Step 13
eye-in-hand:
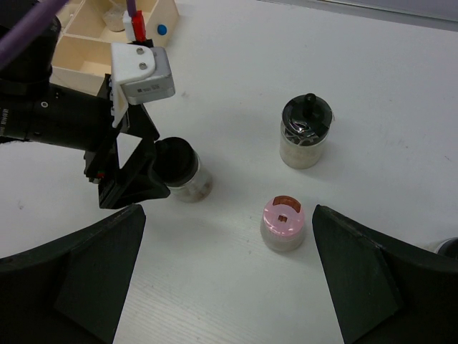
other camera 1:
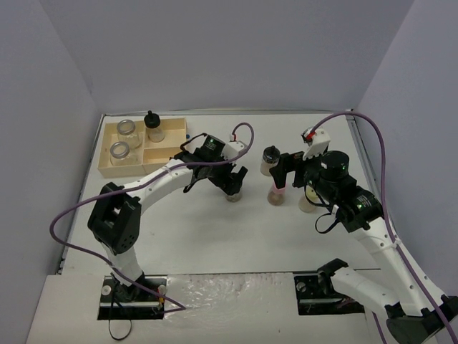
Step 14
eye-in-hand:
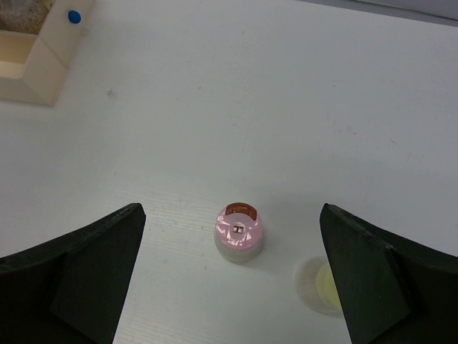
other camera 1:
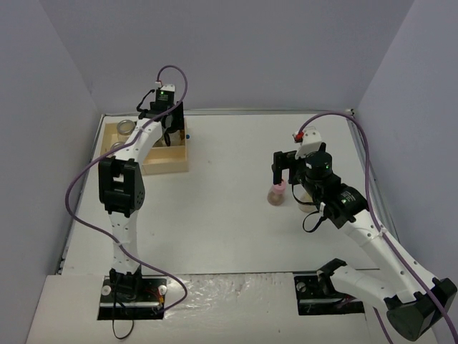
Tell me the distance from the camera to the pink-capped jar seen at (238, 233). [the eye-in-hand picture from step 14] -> 285mm
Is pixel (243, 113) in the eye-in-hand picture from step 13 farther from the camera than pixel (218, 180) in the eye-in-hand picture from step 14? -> yes
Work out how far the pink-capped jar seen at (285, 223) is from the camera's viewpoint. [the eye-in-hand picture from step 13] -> 310mm
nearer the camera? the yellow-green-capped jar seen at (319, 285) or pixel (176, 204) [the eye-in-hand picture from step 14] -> the yellow-green-capped jar seen at (319, 285)
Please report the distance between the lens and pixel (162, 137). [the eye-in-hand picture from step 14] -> 436mm
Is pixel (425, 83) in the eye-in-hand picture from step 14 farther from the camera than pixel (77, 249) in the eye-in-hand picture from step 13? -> yes
